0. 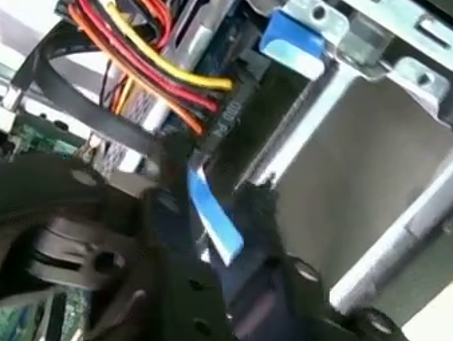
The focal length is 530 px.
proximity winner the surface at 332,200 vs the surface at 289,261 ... The surface at 289,261
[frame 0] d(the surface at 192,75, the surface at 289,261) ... 2.2 inches
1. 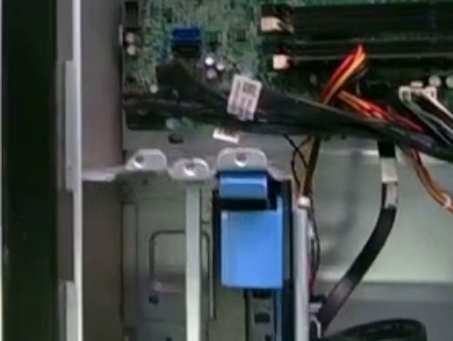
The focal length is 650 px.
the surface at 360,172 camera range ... 15.0 inches
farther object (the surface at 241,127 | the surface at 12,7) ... The surface at 241,127
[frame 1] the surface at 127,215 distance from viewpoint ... 15.3 inches
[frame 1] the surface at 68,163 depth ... 8.8 inches
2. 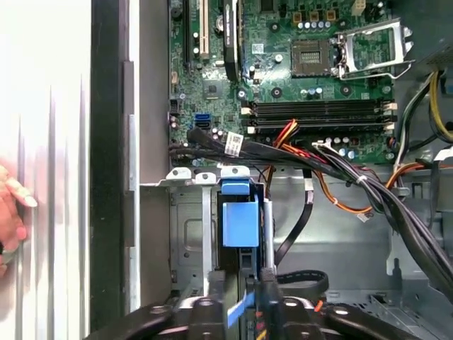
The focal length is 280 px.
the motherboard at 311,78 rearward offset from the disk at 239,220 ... 5.6 inches
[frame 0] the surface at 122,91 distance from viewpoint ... 9.2 inches
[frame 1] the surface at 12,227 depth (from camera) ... 8.6 inches
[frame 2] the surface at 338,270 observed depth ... 12.3 inches
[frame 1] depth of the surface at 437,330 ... 15.0 inches
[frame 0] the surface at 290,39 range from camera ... 5.5 inches
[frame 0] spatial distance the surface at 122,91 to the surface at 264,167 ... 3.7 inches
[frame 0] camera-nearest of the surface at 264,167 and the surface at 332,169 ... The surface at 264,167
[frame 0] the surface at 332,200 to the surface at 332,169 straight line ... 0.7 inches
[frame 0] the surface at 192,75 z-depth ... 5.7 inches
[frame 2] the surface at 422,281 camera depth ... 10.4 inches
